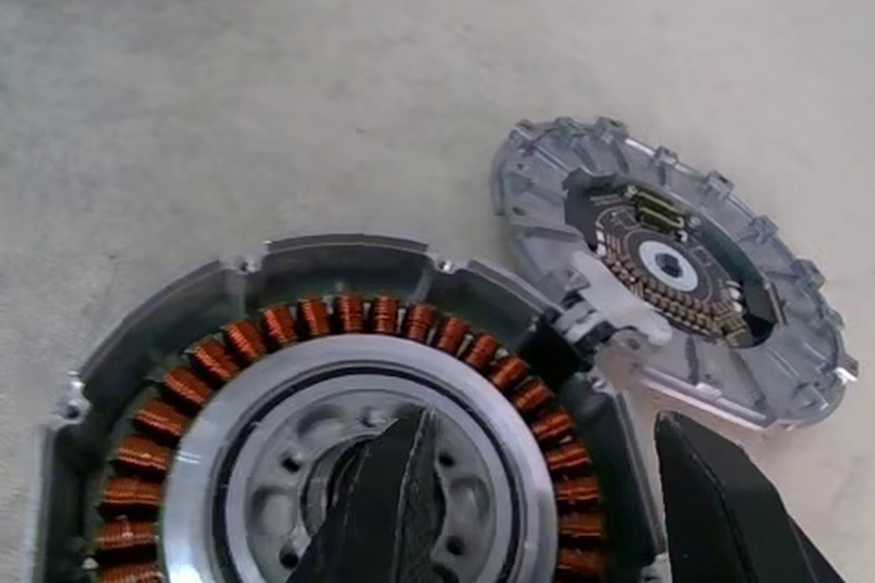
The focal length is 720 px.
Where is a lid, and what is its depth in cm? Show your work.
Pixel: (662, 267)
Edge pixels: (493, 167), (851, 380)
Apparent span = sqrt((851 - 493)^2 + (380 - 167)^2) = 417 px
True span ≈ 9.2 cm
Depth = focal length * true span / apparent span = 720 * 9.2 / 417 = 15.9 cm
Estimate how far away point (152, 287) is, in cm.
14.2
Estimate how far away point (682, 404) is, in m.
0.16
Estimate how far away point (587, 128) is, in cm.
19.1
